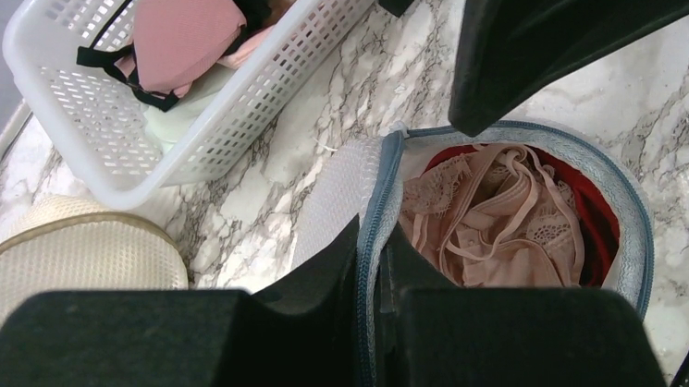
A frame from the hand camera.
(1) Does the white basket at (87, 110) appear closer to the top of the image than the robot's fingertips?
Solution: Yes.
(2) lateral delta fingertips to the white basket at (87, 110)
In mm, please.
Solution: The side-to-side move that centers the gripper on the white basket at (87, 110) is 271 millimetres to the left.
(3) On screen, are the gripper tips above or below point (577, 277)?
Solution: The gripper tips appear above point (577, 277) in the image.
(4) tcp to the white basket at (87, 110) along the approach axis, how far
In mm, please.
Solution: The forward distance from the fingertips along the approach axis to the white basket at (87, 110) is 196 millimetres.
